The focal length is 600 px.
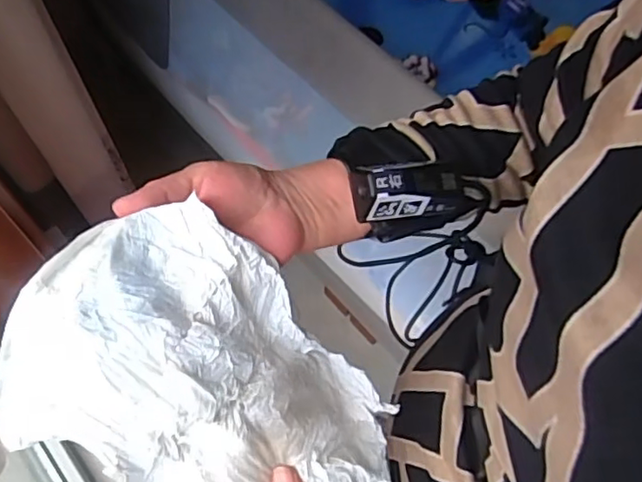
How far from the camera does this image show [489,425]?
34.2cm

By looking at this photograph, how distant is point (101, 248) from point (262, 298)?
0.336ft

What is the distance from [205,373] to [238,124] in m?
0.77

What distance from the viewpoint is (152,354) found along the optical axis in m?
0.32

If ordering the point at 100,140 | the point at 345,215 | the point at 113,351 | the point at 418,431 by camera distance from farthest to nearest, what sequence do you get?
the point at 100,140 → the point at 418,431 → the point at 345,215 → the point at 113,351

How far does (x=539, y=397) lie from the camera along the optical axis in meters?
0.29

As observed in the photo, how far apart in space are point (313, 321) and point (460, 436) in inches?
38.29

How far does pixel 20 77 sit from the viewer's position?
726 millimetres

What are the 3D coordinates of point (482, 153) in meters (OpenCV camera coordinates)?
(0.108, -0.059, 0.420)

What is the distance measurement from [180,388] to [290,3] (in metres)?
0.59

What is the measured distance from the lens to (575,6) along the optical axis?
1240mm

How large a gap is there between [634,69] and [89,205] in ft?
2.93

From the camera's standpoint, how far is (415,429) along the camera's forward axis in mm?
443

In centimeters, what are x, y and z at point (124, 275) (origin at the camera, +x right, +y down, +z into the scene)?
(-10.8, 1.9, 32.1)

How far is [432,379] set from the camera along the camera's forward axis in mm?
440

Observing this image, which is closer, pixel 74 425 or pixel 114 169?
pixel 74 425

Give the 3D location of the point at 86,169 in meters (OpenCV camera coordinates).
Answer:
(-0.378, -0.114, 0.938)

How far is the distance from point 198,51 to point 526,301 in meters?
0.94

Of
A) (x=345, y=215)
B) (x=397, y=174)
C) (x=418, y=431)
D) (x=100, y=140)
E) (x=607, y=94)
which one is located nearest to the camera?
(x=607, y=94)

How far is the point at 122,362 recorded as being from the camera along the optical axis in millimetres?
314

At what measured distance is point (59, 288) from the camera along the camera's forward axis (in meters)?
0.32

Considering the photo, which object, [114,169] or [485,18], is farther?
[485,18]

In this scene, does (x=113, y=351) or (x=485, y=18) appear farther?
(x=485, y=18)
